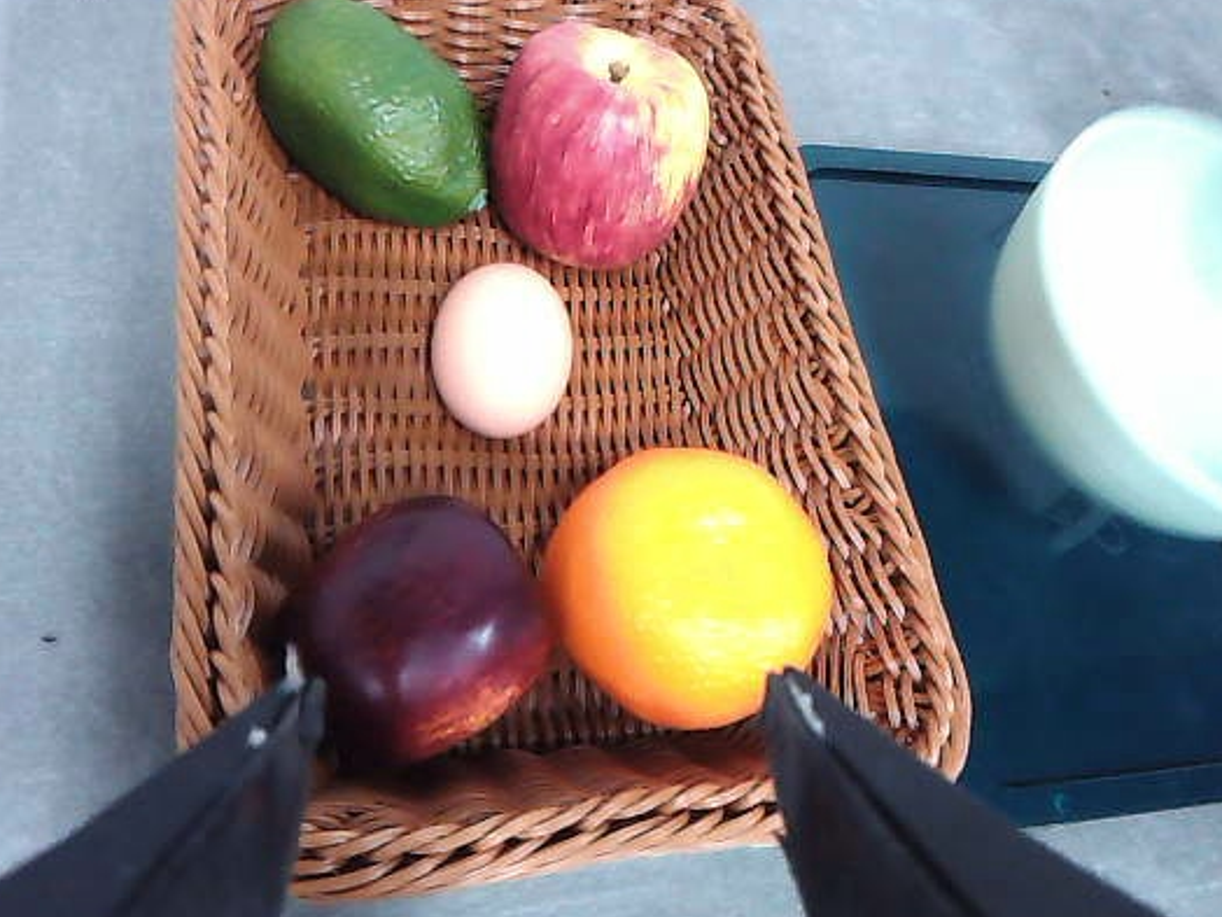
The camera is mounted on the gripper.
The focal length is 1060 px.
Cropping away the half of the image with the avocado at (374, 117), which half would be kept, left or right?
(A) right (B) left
(A) right

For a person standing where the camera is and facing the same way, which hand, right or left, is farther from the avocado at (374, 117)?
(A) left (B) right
(B) right

